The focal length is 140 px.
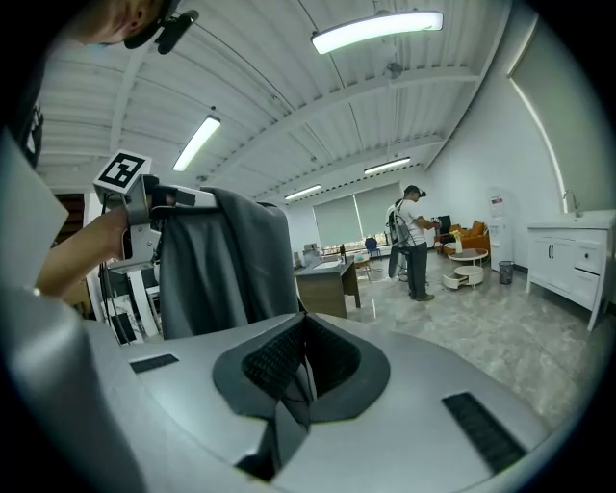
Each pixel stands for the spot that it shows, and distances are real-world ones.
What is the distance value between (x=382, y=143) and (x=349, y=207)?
2.261 metres

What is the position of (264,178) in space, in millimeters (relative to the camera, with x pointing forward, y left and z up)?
(3463, 1124, 1691)

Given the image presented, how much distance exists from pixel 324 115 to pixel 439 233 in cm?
420.9

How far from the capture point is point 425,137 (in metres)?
2.307

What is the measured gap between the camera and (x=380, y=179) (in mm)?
4218

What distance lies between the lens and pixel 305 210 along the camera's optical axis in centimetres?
518.2

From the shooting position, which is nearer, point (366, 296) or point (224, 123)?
point (224, 123)

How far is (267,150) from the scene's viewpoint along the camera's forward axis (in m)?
2.414

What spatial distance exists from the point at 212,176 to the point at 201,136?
142.6 centimetres

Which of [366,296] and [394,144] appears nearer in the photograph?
[366,296]

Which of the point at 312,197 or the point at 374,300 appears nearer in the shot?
the point at 374,300

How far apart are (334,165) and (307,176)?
0.783 metres

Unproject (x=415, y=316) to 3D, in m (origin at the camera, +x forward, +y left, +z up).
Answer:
(1.327, -1.206, -0.808)

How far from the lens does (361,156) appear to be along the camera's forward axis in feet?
9.988

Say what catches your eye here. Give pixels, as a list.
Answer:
- cloth [222,266]

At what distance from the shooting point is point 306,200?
16.843 ft

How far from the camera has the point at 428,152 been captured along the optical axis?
2.985 metres

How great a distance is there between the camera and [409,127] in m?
2.095
